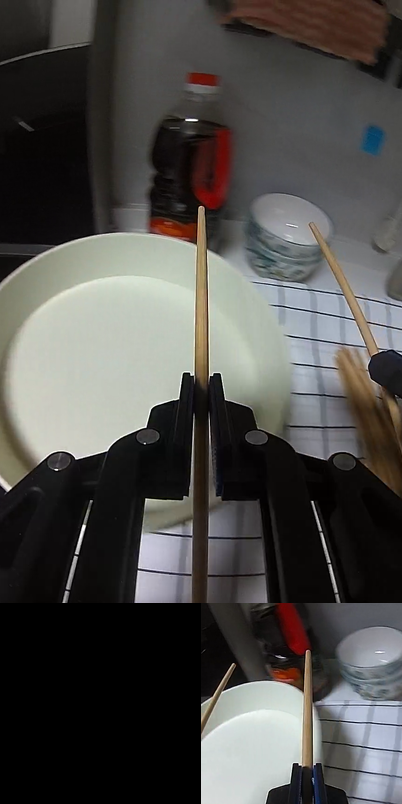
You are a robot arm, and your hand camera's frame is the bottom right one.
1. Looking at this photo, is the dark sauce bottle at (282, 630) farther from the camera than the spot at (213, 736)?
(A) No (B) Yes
(A) No
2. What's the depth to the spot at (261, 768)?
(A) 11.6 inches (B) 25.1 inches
(A) 11.6 inches
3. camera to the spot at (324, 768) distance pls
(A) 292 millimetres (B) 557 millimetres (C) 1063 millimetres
(A) 292 millimetres
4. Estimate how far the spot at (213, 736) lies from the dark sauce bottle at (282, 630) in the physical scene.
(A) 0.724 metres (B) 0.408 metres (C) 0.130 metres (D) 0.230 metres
(D) 0.230 metres
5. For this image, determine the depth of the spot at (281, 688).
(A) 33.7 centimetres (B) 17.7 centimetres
(A) 33.7 centimetres
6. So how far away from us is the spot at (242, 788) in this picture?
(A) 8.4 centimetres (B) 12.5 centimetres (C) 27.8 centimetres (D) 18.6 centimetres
(C) 27.8 centimetres
